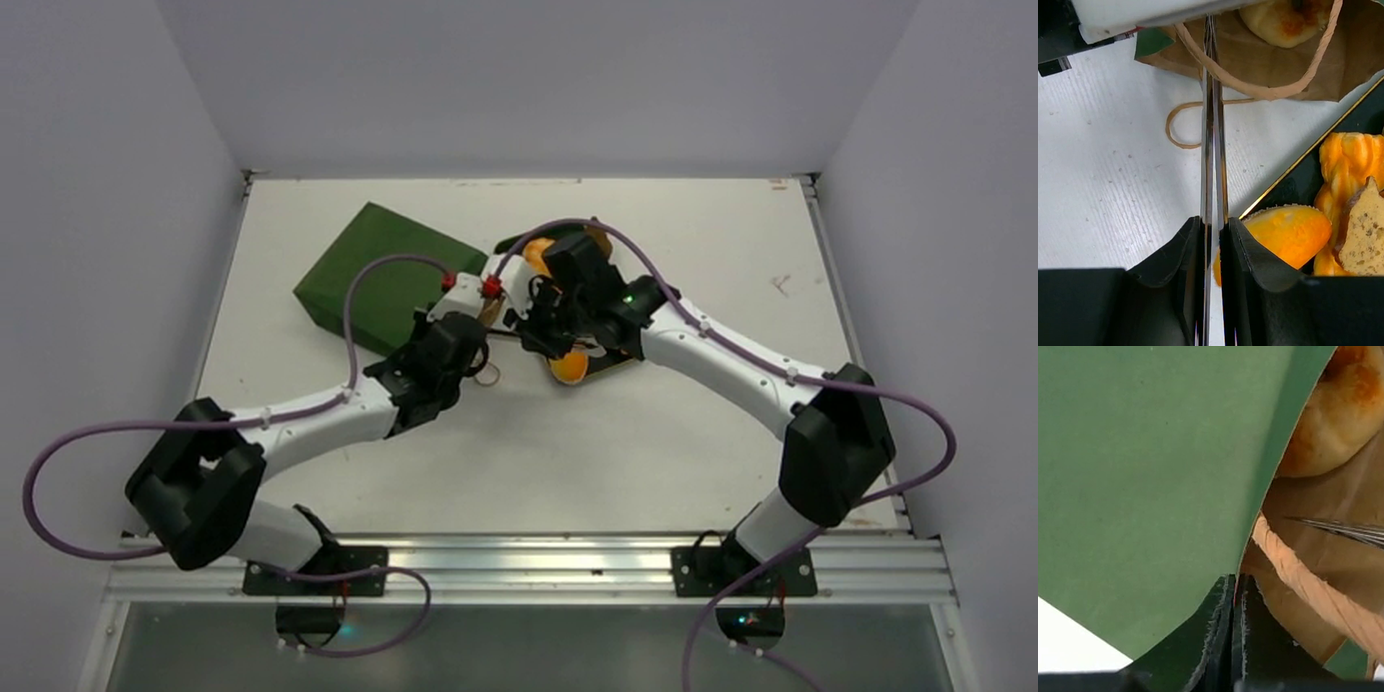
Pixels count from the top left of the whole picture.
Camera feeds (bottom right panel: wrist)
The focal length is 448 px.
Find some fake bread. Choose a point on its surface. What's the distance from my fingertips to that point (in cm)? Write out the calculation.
Where the fingertips would meet: at (1244, 585), depth ≈ 14.8 cm
Fake bread: at (1341, 404), depth ≈ 22.6 cm
Forward = object depth − fingertip depth = 22.6 − 14.8 = 7.8 cm
Right of the fingertips ≈ 4.5 cm
Down from the fingertips ≈ -7.9 cm
Total distance = √(forward² + right² + down²) = √(7.8² + 4.5² + (-7.9)²) = 12.0 cm
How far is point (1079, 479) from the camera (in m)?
0.19
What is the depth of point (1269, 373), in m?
0.16
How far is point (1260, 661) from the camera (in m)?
0.08
